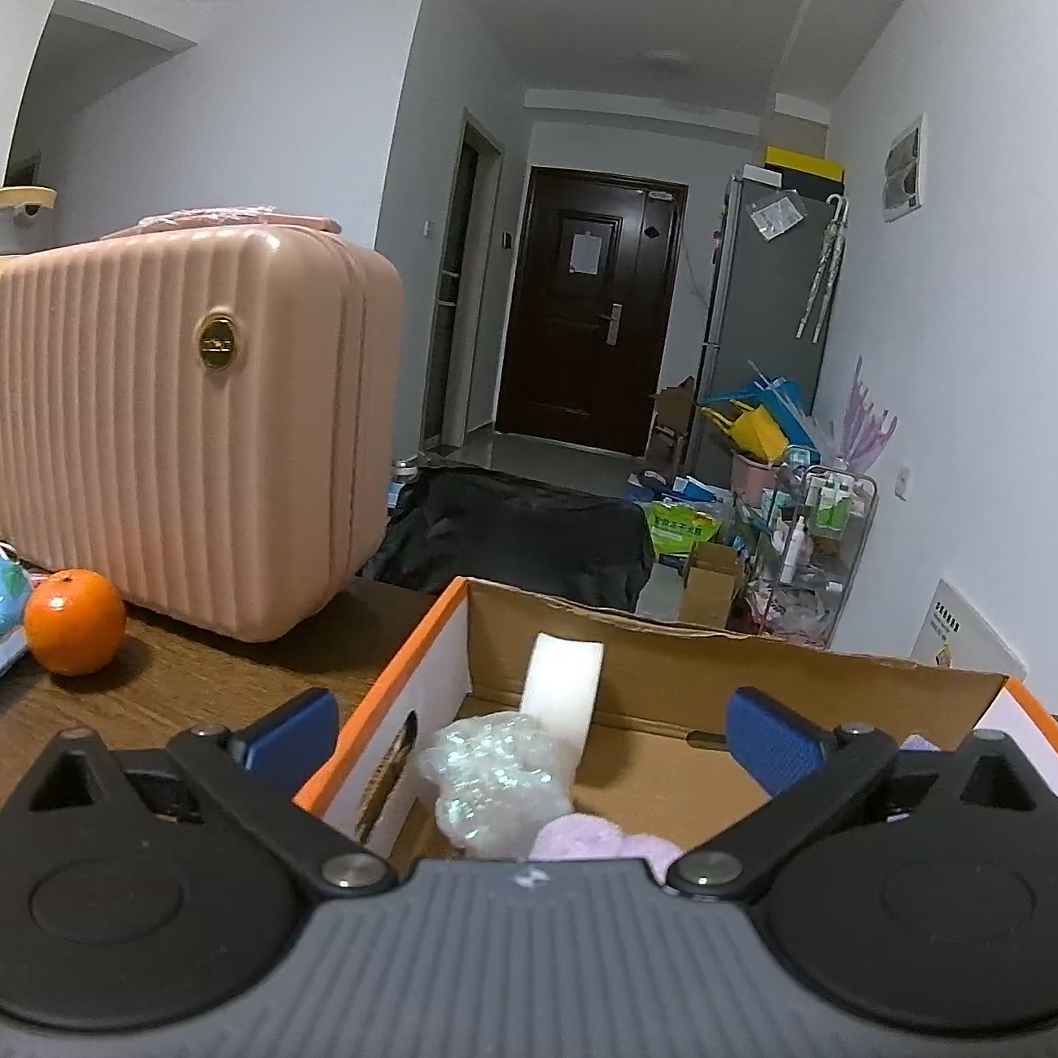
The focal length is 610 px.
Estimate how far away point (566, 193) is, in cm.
406.9
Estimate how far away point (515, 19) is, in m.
2.507
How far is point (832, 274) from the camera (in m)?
2.356
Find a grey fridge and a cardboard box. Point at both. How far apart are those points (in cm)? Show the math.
Grey fridge: pixel (761, 277), depth ≈ 246.5 cm
Cardboard box: pixel (715, 570), depth ≈ 197.2 cm
Gap in the image plane ≈ 138.2 cm
Depth gap = 246.5 - 197.2 = 49.3 cm
Total distance = √(gap in the image plane² + depth gap²) = √(138.2² + 49.3²) = 146.7 cm
